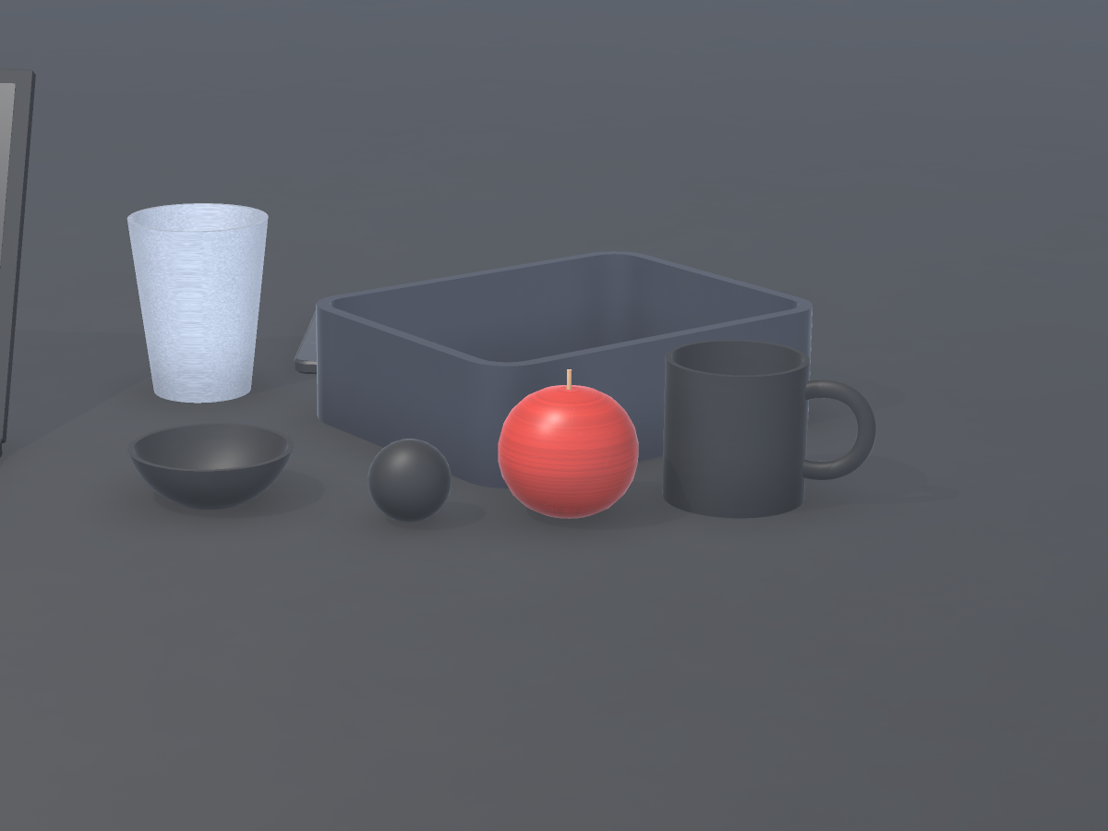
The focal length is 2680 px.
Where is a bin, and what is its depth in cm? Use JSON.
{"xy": [524, 323], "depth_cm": 163.9}
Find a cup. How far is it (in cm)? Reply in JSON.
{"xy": [199, 296], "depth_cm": 155.3}
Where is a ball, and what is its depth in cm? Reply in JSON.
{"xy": [409, 480], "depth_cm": 134.5}
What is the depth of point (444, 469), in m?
1.357
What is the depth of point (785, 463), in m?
1.383
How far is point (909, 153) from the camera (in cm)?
237.0
